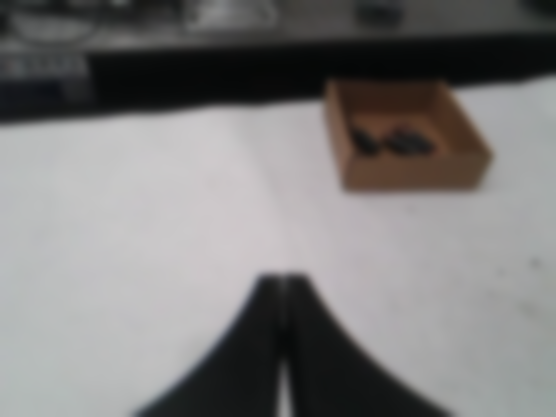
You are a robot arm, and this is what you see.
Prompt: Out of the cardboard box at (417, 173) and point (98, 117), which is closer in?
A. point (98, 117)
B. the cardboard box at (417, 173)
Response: B

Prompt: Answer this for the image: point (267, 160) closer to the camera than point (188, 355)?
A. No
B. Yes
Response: A

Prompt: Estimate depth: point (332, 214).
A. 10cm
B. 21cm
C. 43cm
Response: C

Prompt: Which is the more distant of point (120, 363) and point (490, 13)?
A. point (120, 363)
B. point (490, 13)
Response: B

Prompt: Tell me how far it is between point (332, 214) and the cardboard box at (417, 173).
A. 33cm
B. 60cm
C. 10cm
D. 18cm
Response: C

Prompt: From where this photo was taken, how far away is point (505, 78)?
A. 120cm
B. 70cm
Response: B

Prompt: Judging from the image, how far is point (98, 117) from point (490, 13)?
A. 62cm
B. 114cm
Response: A

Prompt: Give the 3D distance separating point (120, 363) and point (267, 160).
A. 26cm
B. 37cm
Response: A

